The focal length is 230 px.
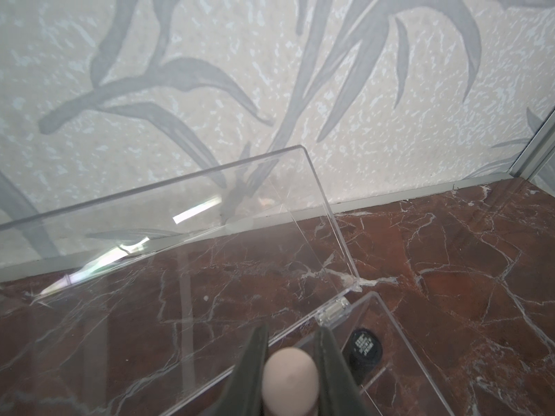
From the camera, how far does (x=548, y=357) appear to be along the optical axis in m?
0.205

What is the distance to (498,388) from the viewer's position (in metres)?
0.189

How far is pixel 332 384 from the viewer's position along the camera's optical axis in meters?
0.063

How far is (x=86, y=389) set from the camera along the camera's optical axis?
18.8 cm

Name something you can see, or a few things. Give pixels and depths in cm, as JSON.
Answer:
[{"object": "black lipstick", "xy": [366, 347], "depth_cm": 13.7}, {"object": "pinkish-beige lipstick", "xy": [290, 378], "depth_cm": 6.8}]

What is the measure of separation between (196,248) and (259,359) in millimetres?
230

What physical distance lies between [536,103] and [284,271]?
1.720 ft

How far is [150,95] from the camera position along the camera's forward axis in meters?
0.228

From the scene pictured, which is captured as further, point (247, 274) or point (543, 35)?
point (543, 35)

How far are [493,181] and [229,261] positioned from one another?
515 mm

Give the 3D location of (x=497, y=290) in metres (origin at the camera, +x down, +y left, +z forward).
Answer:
(0.089, -0.254, 0.255)

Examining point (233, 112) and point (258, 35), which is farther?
point (233, 112)

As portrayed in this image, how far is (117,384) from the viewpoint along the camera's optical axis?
0.624ft

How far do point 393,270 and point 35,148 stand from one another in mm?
384

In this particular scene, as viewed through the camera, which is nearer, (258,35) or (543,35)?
(258,35)

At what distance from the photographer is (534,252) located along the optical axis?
0.295m

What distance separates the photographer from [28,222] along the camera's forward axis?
0.268 m

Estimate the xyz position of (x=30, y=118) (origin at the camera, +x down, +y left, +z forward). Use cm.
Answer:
(-7.3, 21.3, 21.5)
